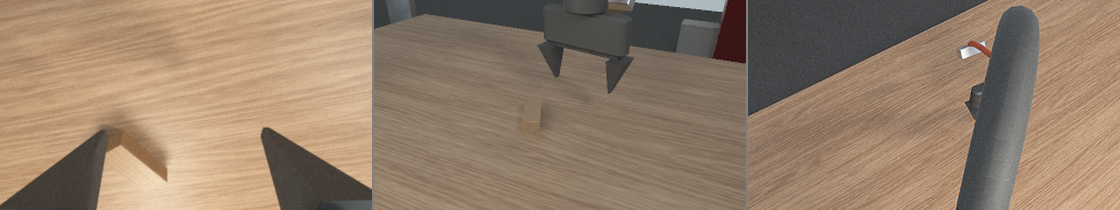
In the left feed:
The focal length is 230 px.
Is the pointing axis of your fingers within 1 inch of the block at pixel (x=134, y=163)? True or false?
false
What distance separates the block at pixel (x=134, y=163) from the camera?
7.8 inches
